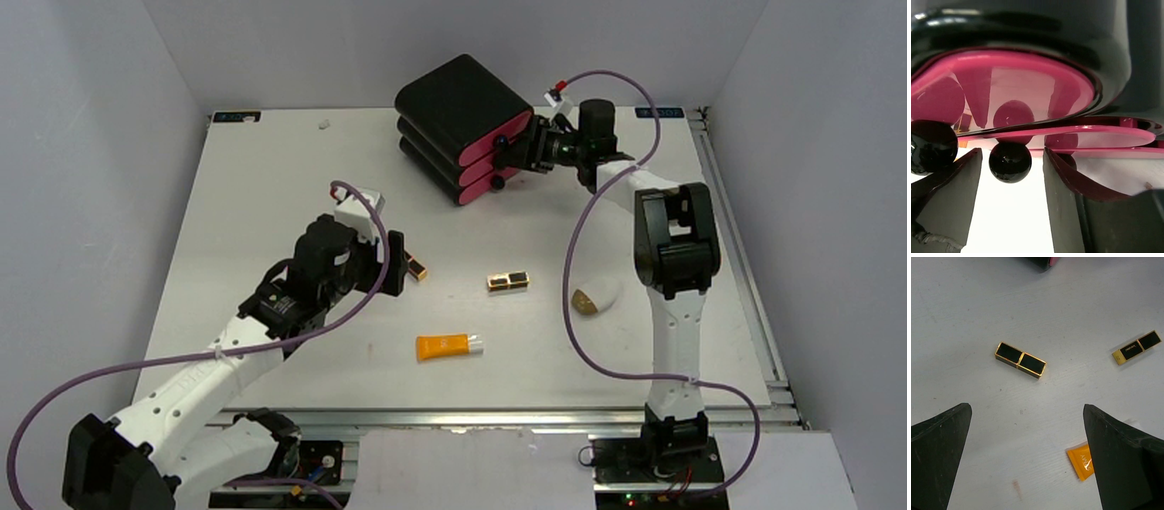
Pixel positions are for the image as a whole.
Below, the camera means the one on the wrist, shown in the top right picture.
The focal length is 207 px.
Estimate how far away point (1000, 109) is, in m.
0.078
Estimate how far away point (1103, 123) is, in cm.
8.4
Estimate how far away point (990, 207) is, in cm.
29.8
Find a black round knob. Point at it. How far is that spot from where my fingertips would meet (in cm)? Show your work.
Where the fingertips would meet: at (1012, 152), depth: about 14.9 cm
Black round knob: at (1009, 162), depth: about 13.7 cm
Ahead = object depth - fingertip depth = 13.7 - 14.9 = -1.2 cm
Right of the fingertips: about -0.1 cm
Down from the fingertips: about 0.5 cm
Distance = sqrt(ahead^2 + right^2 + down^2) = sqrt((-1.2)^2 + (-0.1)^2 + 0.5^2) = 1.3 cm
